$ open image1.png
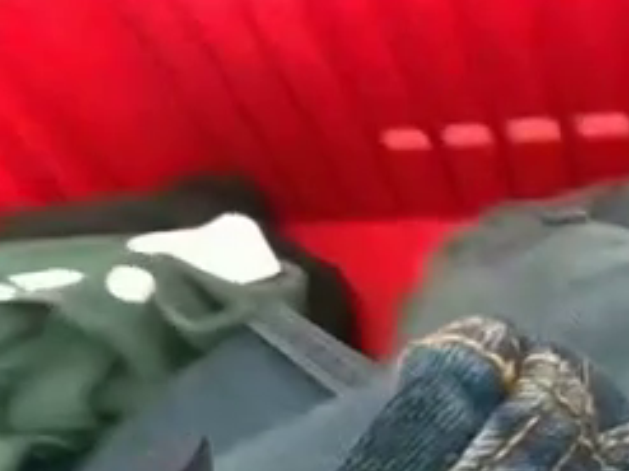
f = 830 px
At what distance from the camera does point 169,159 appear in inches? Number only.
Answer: 14.8
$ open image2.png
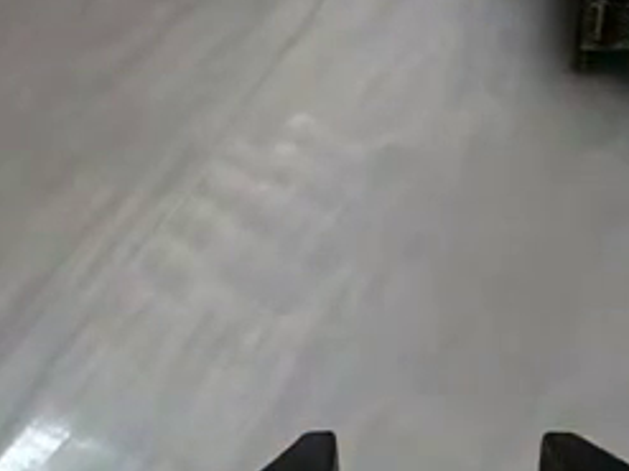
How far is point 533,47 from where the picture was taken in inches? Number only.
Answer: 8.3
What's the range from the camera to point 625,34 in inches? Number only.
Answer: 7.5
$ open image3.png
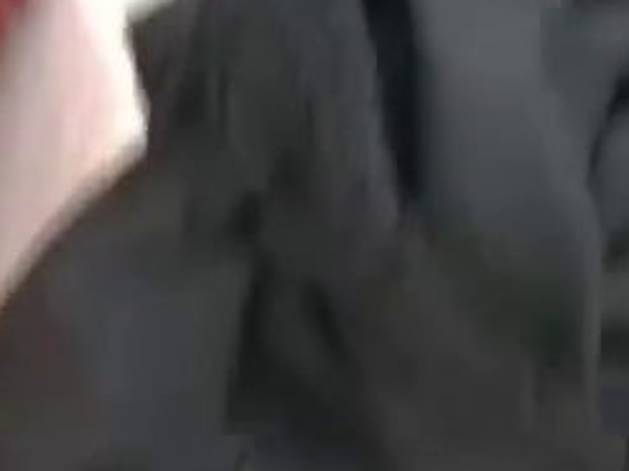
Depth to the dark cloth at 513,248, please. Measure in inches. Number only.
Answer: 7.1
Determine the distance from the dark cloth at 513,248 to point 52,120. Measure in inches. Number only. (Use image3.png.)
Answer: 9.8
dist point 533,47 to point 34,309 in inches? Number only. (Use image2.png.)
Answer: 5.3
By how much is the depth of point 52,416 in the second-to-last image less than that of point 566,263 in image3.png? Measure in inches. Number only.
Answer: 1.2
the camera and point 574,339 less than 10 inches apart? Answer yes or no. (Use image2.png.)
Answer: Yes
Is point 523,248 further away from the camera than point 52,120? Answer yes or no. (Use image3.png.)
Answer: No
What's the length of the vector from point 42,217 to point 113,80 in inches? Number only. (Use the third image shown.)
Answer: 3.1
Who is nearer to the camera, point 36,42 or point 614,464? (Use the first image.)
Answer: point 614,464
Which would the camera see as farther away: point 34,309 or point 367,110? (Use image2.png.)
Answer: point 367,110
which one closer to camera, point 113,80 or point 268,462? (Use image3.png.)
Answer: point 268,462
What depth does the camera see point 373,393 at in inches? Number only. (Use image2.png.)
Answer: 6.5
